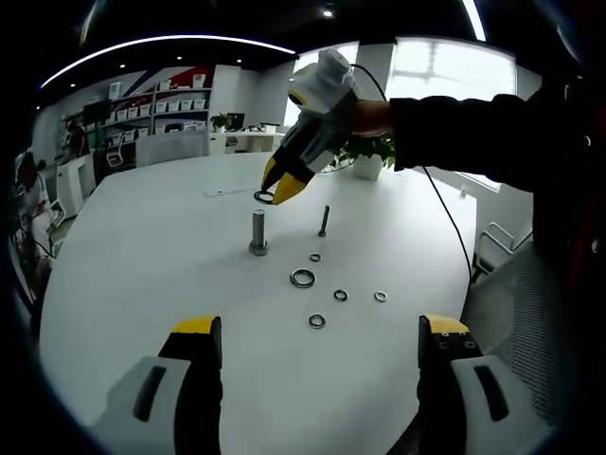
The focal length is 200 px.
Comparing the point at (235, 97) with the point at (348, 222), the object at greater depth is the point at (235, 97).
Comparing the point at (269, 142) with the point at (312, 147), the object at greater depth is the point at (269, 142).
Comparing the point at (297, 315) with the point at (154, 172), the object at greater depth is the point at (154, 172).
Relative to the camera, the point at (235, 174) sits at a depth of 0.64 m.
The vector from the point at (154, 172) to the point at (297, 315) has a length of 0.79 m.
